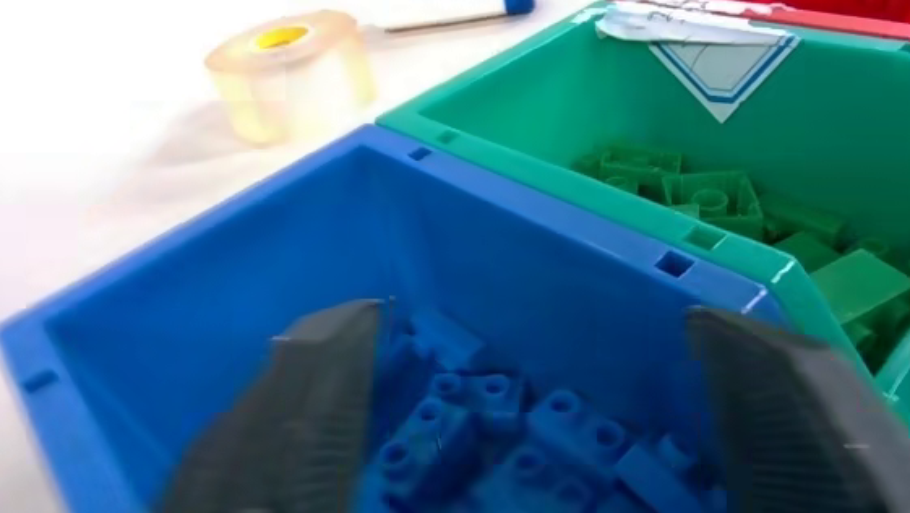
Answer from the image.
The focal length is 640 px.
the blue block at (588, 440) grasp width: 0.017 metres
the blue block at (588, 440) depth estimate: 0.185 metres
